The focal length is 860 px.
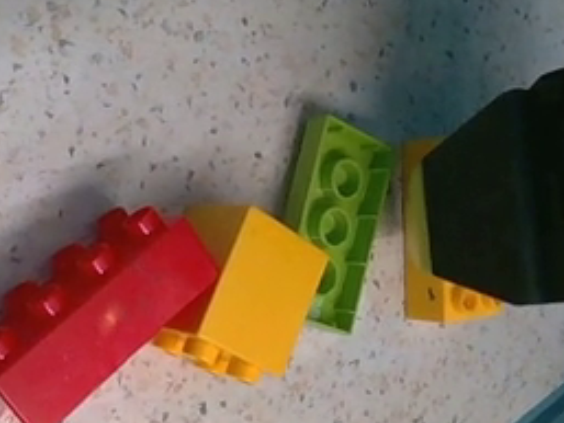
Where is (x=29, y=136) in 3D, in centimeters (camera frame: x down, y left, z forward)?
(-1.9, 6.5, 22.3)

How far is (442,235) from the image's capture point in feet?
0.860

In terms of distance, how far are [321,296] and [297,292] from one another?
1.25 inches

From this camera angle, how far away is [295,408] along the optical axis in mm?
277

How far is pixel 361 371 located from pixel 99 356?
0.397ft

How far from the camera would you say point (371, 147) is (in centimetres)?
28.5

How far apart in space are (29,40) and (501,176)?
0.132 m

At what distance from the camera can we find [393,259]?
0.306 meters

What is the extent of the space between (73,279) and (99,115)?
51 mm

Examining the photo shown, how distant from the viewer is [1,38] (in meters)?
0.219

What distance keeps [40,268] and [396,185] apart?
0.134m

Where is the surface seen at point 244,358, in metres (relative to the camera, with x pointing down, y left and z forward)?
(0.040, 0.010, 0.227)

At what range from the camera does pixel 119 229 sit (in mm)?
219

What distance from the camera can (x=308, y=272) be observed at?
24.0 cm

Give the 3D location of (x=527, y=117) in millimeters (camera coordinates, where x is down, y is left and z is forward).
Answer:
(-25, -67, 242)

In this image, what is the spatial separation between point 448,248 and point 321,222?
0.129 feet

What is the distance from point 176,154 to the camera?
0.251m

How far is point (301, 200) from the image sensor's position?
26.6cm
